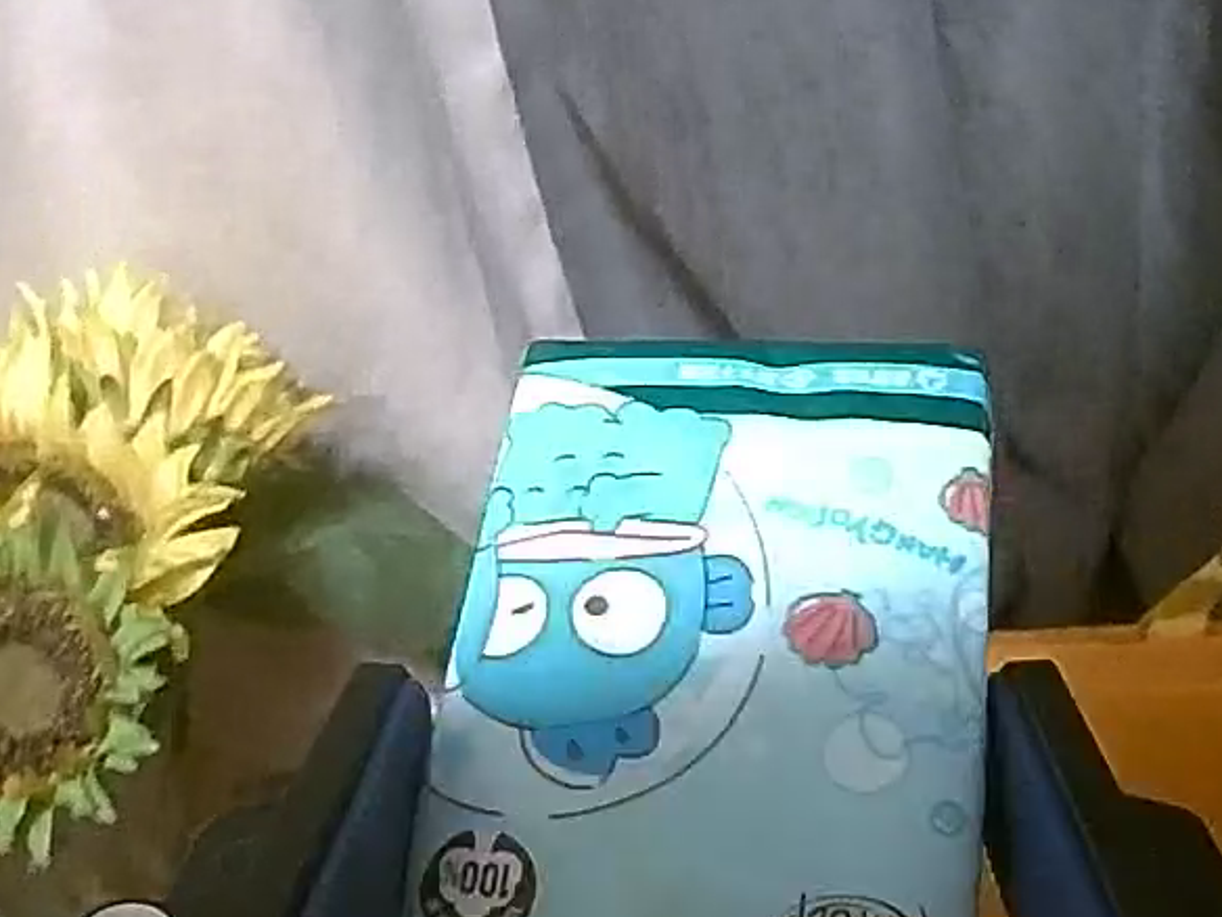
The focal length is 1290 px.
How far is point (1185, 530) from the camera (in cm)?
45.6
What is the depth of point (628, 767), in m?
0.107
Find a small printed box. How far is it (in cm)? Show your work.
Pixel: (710, 710)
Edges: (452, 657), (983, 707)
Apparent size = sqrt((983 - 452)^2 + (707 - 657)^2) = 533 px
Physical size: about 4.8 cm
Distance from the camera = focal length * physical size / apparent size = 1290 * 4.8 / 533 = 11.6 cm
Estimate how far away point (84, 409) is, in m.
0.320
